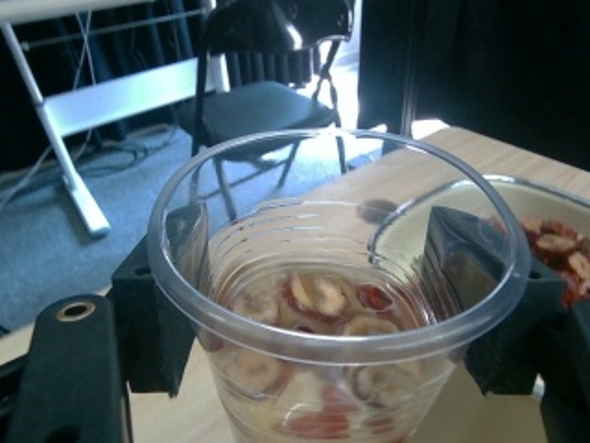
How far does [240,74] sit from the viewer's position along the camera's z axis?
81.70 inches

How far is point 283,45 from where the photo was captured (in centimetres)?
97.3

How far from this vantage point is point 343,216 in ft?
0.452

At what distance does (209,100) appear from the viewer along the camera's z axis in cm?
119.3

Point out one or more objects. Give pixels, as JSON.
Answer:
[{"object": "clear plastic cup", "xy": [332, 305]}]

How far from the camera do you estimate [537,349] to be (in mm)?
78

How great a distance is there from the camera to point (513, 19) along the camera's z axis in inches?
48.46

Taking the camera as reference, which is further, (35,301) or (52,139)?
(52,139)

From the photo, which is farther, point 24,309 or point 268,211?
point 24,309

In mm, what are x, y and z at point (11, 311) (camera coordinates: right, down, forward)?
(-848, 268, 1160)

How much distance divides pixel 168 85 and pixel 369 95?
861 mm

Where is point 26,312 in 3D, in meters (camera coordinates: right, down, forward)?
(-0.795, 0.270, 1.149)

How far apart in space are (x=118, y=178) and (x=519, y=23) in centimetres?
158.2

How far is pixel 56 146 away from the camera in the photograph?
4.843ft

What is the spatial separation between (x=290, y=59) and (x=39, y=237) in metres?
1.562

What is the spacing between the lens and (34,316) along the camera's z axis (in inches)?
44.88

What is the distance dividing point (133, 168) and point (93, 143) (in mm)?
274

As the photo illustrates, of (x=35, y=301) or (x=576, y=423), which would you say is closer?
(x=576, y=423)
